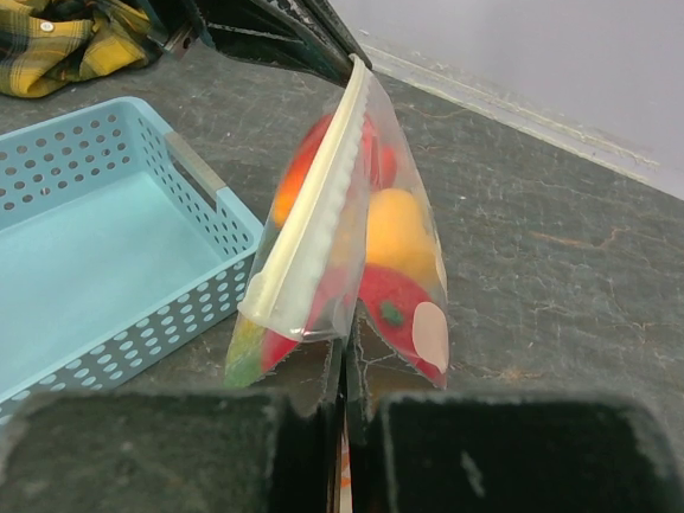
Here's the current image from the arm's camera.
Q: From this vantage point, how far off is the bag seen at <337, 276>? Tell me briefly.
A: About 11.8 cm.
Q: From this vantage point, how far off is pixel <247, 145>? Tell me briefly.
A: About 51.0 cm.
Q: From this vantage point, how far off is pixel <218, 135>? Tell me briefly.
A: About 51.3 cm.
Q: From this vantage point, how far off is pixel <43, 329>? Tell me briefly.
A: About 36.0 cm.
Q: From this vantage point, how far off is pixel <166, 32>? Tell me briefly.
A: About 22.3 cm.
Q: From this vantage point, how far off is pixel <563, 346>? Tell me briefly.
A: About 40.7 cm.
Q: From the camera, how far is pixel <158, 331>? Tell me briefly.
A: I'd estimate 31.9 cm.
